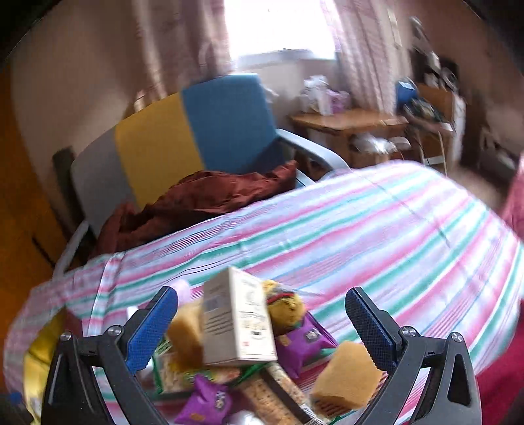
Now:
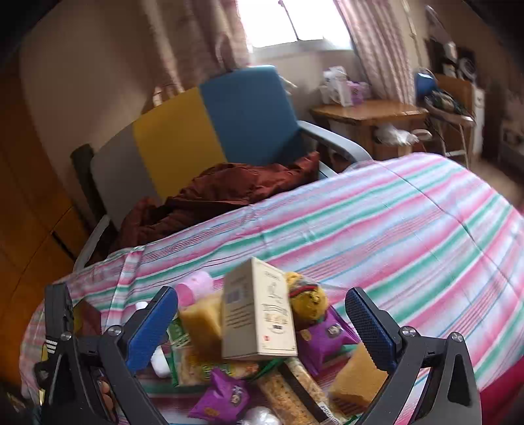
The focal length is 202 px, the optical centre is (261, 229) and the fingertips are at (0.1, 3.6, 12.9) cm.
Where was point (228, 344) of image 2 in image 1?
[209, 350]
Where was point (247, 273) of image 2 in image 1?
[225, 282]
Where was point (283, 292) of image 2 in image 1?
[260, 299]
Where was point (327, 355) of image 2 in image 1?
[306, 359]
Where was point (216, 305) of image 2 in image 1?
[195, 312]
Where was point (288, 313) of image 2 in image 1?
[266, 319]
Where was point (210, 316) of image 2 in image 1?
[190, 324]
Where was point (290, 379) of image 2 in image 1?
[272, 383]
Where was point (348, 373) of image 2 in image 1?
[328, 375]
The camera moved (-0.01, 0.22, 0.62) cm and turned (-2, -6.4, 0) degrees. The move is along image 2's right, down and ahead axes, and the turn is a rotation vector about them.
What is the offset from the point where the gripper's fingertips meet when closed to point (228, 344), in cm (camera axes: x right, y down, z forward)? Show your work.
Same point in image 1: (209, 350)
Lens distortion: too large to triangulate
Estimated depth ≈ 16.4 cm
Right of the camera ≈ -3.0 cm
Down from the camera ≈ 10.7 cm
From the fingertips = (right, down, depth) - fingertips = (-3.0, 10.7, 16.4) - (0.1, 3.6, 12.9) = (-3.1, 7.1, 3.5) cm
Between the fingers? no
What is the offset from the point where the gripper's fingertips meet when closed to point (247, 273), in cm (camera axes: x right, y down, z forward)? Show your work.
Same point in image 1: (225, 282)
Lens distortion: small
Without the rotation = (225, 282) rotated by (2, 6.4, 0) degrees = (248, 274)
Parallax in x = 248 - 247 = 1 px, too small to triangulate
Estimated depth ≈ 19.4 cm
Right of the camera ≈ -1.3 cm
Down from the camera ≈ 4.4 cm
From the fingertips = (right, down, depth) - fingertips = (-1.3, 4.4, 19.4) - (0.1, 3.6, 12.9) = (-1.4, 0.8, 6.5) cm
Between the fingers? no
